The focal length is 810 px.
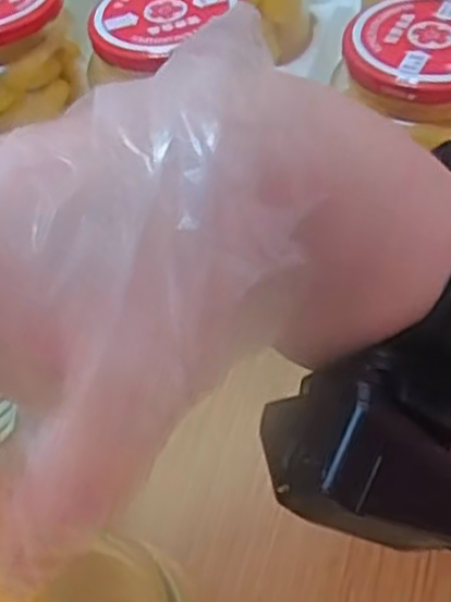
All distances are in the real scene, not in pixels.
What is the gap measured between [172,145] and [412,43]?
0.678 feet

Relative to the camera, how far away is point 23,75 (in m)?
0.38

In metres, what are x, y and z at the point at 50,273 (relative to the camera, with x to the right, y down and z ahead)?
(-0.032, -0.005, 0.148)

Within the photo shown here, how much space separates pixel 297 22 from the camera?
0.44 meters

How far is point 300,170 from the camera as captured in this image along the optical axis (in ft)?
0.57

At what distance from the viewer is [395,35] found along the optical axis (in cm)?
33.5

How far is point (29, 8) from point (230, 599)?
0.27 metres

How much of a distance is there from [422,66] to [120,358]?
21.3cm

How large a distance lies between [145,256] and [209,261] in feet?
0.04

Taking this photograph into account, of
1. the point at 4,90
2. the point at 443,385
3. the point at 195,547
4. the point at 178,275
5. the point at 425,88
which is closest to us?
the point at 178,275

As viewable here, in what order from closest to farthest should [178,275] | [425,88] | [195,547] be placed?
[178,275] < [425,88] < [195,547]

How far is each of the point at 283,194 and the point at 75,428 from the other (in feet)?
0.21

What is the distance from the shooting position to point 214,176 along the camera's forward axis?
162 millimetres

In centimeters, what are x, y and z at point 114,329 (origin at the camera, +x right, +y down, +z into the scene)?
(-2.1, 0.5, 15.5)

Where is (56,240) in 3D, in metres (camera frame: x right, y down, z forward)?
(-0.031, -0.011, 0.147)

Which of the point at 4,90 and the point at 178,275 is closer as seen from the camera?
the point at 178,275

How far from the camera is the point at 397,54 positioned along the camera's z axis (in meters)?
0.33

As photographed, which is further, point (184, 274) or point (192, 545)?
point (192, 545)

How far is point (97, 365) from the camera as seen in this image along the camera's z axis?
157 millimetres

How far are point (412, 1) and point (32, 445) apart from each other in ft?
0.90

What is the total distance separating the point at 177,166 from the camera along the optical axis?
0.16 metres

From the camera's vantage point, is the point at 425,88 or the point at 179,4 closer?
the point at 425,88

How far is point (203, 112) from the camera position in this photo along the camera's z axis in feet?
0.54
